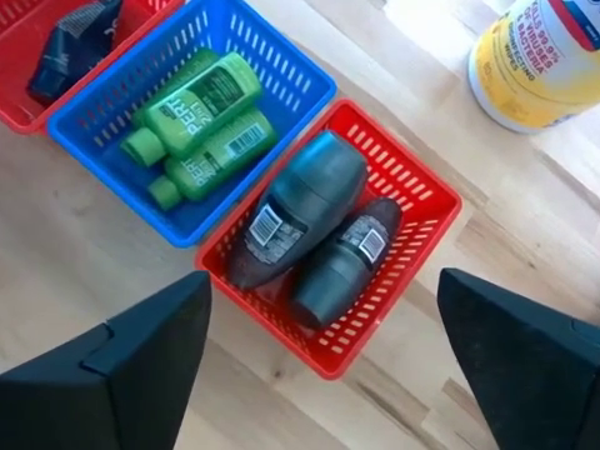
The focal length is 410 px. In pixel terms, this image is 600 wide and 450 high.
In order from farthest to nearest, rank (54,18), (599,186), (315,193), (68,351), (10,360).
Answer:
(599,186) > (54,18) > (10,360) > (315,193) > (68,351)

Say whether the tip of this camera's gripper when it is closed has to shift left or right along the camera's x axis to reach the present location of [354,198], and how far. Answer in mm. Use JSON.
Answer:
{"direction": "right", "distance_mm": 24}

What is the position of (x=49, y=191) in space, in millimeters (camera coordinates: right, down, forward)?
(-178, -23, 285)

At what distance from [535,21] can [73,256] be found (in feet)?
1.197

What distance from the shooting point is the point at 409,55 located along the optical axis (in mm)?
364

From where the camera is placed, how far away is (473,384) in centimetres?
9.2

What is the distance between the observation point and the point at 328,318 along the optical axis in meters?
0.264

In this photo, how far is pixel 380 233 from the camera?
295 millimetres

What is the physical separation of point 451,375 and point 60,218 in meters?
0.314

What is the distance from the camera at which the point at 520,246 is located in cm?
35.1

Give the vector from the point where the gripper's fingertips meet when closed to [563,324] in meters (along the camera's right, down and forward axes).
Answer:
(0.038, 0.000, -0.036)

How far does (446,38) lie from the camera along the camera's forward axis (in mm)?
374

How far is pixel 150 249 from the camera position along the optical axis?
29.2cm

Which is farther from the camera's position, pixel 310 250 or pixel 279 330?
pixel 310 250

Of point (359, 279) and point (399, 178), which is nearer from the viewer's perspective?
point (359, 279)

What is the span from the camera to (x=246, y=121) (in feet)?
0.956

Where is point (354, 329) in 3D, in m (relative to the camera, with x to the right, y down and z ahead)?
(0.035, 0.068, 0.267)

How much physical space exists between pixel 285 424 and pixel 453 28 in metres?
0.370

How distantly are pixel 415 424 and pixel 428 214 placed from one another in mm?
158

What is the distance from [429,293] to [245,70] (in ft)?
0.718

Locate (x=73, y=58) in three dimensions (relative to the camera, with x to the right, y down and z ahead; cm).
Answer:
(-15.6, -11.5, 27.7)

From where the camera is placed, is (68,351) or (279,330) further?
(279,330)

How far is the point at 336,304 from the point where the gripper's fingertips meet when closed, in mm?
162

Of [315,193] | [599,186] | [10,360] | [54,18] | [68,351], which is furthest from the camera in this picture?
[599,186]

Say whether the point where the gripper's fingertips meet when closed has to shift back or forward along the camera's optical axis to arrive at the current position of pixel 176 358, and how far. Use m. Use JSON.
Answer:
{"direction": "back", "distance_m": 0.027}

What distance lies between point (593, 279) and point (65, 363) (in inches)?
16.51

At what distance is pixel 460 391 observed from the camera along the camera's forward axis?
318mm
